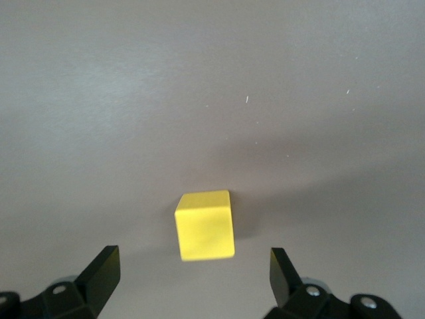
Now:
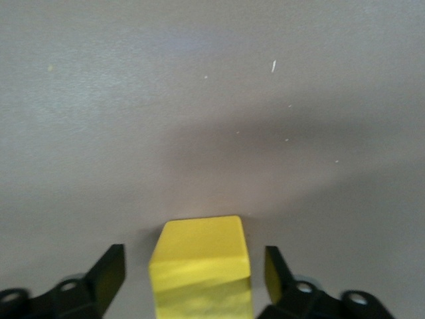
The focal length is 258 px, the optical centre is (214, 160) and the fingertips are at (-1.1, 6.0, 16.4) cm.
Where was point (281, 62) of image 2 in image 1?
[251, 97]
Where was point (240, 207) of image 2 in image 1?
[229, 186]
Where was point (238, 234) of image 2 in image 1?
[226, 198]
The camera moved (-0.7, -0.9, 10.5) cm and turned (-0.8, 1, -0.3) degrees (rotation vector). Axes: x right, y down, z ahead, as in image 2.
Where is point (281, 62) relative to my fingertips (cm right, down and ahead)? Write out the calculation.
In image 1: (251, 97)
Lens distortion: small
With the camera's turn undone = (251, 97) rotated by (0.8, -1, 0.3) degrees = (247, 94)
Parallax in x = 247 − 281 = -34 px
Pixels from centre = 247 − 214 = 33 px
Depth = (focal length × move right − pixels from centre × move ahead) ÷ parallax = (258 × (-0.7) − 33 × 10.5) ÷ (-34) = (-180.6 − 346.5) ÷ (-34) = -527.1 ÷ (-34) = 15.5 cm
Right of the camera = (x − centre x) × depth ÷ focal length = (281 − 214) × 15.5 ÷ 258 = 4.0 cm
Down from the camera = (y − centre y) × depth ÷ focal length = (62 − 160) × 15.5 ÷ 258 = -5.9 cm
Offset = (right, down, depth) − fingertips = (4.0, -5.9, 15.5) − (-1.1, 6.0, 16.4) = (5.1, -11.9, -0.9) cm
Would the fingertips close on that exact spot? no
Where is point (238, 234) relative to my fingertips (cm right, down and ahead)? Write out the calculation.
In image 1: (226, 198)
Lens distortion: small
With the camera's turn undone = (226, 198) rotated by (0.8, -1, 0.3) degrees = (221, 194)
Parallax in y = 194 − 234 = -40 px
Pixels from centre = 194 − 160 = 34 px
Depth = (focal length × move down − pixels from centre × move ahead) ÷ parallax = (258 × (-0.9) − 34 × 10.5) ÷ (-40) = (-232.2 − 357) ÷ (-40) = -589.2 ÷ (-40) = 14.7 cm
Right of the camera = (x − centre x) × depth ÷ focal length = (238 − 214) × 14.7 ÷ 258 = 1.4 cm
Down from the camera = (y − centre y) × depth ÷ focal length = (234 − 160) × 14.7 ÷ 258 = 4.2 cm
Offset = (right, down, depth) − fingertips = (1.4, 4.2, 14.7) − (-1.1, 6.0, 16.4) = (2.5, -1.8, -1.7) cm
Would the fingertips close on that exact spot? no
